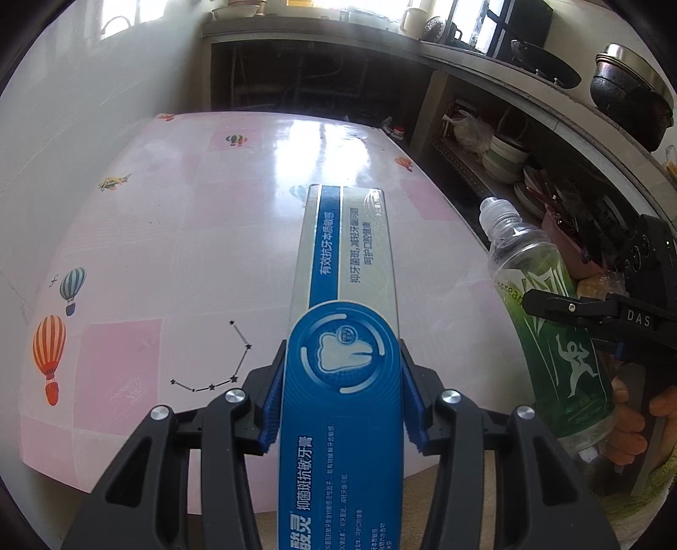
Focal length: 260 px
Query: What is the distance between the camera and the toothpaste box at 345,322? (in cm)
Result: 10.4 centimeters.
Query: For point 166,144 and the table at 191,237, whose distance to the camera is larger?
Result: Point 166,144.
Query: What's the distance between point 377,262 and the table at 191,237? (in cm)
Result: 20.5 centimeters.
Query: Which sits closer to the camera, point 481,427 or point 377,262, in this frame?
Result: Point 481,427.
